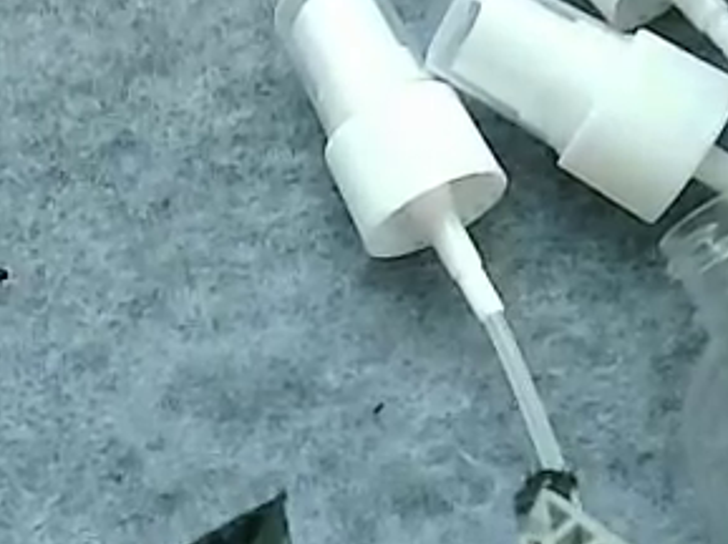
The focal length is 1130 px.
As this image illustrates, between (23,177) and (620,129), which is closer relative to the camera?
(620,129)

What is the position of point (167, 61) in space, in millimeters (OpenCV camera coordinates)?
(-33, -36, 196)

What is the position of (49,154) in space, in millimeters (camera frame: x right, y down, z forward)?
(-54, -20, 195)

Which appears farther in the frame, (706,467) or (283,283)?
(283,283)

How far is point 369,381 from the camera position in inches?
6.99

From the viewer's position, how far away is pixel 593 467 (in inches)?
6.69

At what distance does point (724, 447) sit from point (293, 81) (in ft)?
0.294

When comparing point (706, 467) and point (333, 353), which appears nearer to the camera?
point (706, 467)

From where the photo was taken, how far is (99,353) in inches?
7.29

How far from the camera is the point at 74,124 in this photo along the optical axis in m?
0.196

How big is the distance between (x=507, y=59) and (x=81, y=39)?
7.8 centimetres

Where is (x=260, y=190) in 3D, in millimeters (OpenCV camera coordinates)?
(-17, -13, 188)

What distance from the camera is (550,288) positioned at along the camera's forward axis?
0.581 ft

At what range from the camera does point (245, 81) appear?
193mm

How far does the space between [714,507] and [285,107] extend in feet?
0.301

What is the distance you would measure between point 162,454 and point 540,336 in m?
0.063

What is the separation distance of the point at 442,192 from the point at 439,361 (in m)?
0.028

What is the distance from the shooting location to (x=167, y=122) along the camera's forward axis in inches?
7.60

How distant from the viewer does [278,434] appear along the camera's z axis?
0.583 feet

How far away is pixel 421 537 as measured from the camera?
17.0 cm
